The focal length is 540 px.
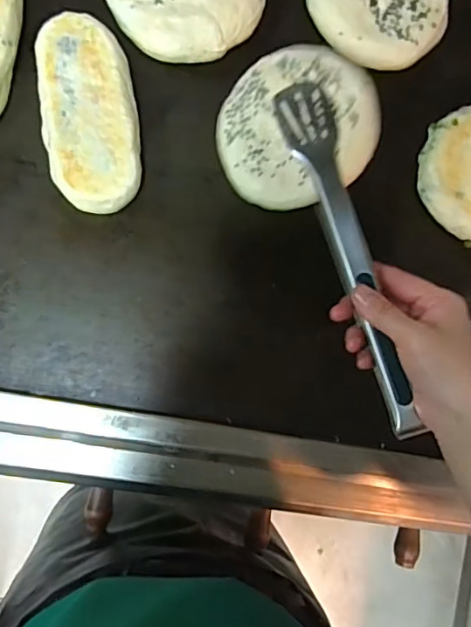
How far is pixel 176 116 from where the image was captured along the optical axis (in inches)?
17.47

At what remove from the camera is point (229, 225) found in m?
0.442

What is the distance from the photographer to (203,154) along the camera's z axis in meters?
0.443

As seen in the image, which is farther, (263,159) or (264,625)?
(263,159)

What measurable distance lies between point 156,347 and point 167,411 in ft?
0.173

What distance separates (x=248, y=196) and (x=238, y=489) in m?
0.237

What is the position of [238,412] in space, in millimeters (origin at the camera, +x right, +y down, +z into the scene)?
(2, 82, 443)

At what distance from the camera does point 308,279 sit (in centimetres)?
44.7

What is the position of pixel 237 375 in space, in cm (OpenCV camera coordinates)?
(0.1, 5.2, 44.6)

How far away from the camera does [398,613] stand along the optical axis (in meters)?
1.404

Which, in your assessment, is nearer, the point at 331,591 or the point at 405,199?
the point at 405,199

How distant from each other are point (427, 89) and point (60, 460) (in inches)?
17.48

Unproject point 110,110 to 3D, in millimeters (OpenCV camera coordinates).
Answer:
(-94, -152, 412)

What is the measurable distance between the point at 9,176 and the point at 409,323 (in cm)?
31.9

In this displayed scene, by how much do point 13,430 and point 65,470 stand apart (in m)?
0.060

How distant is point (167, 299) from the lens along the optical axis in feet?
1.436

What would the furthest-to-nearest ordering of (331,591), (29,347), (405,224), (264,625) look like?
(331,591) > (405,224) > (29,347) > (264,625)

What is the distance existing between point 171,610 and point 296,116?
1.161 ft

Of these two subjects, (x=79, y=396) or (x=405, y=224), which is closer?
(x=79, y=396)

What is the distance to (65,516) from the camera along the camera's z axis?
2.339 feet

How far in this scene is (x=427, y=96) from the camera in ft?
1.584

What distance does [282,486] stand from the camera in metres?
0.436

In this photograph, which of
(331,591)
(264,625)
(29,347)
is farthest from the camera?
(331,591)
